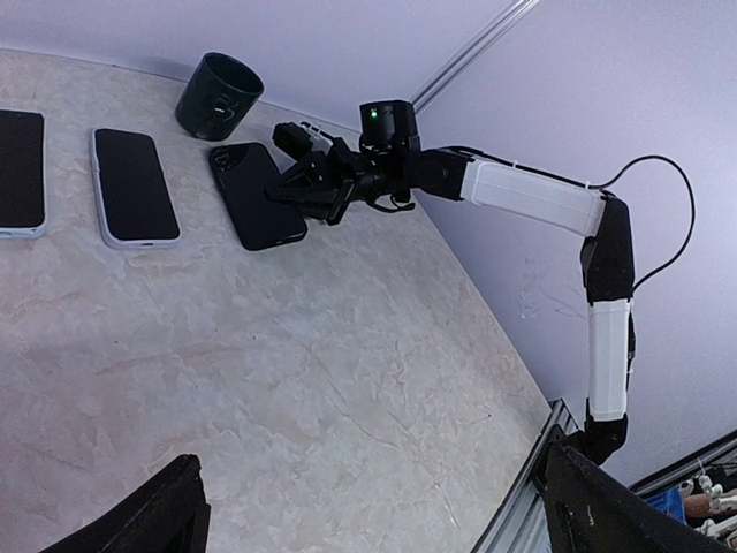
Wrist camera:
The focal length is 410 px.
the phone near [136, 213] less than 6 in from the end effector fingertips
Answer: no
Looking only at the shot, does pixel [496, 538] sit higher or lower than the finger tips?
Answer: lower
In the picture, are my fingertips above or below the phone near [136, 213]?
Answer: below
